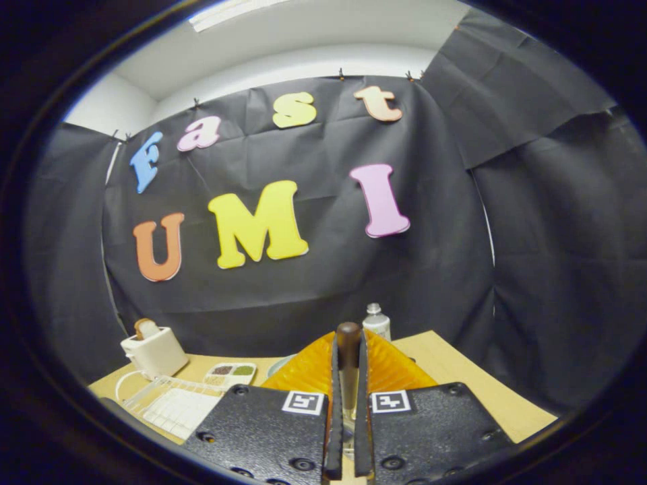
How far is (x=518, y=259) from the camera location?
0.533 metres

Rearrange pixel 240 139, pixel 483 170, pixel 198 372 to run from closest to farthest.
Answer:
1. pixel 198 372
2. pixel 483 170
3. pixel 240 139

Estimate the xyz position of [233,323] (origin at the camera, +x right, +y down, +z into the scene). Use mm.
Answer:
(-345, 339, 707)

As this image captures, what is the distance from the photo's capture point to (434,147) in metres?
0.759

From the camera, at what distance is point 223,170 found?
0.762 meters

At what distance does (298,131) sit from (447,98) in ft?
2.417

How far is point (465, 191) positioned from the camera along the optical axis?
28.31 inches

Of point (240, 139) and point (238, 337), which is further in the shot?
point (240, 139)

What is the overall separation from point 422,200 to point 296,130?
0.617 m

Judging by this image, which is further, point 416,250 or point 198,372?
point 416,250

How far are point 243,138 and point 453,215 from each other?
93.7cm

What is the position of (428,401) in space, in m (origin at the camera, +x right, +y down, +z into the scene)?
(0.035, 0.067, 0.050)

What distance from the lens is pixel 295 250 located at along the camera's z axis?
2.453ft

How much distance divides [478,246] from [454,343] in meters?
0.487

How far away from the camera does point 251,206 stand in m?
0.758

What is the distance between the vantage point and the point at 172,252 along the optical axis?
0.725 metres

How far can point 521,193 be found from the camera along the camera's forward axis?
1.560ft

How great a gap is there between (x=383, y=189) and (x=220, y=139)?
749mm

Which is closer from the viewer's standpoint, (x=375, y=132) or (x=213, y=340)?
(x=213, y=340)

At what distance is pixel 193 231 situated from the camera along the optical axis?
73.7 cm

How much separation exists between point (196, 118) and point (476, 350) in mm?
1881

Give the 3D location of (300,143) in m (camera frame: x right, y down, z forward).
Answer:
(-0.105, -0.455, 0.790)

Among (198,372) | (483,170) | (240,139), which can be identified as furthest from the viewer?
(240,139)
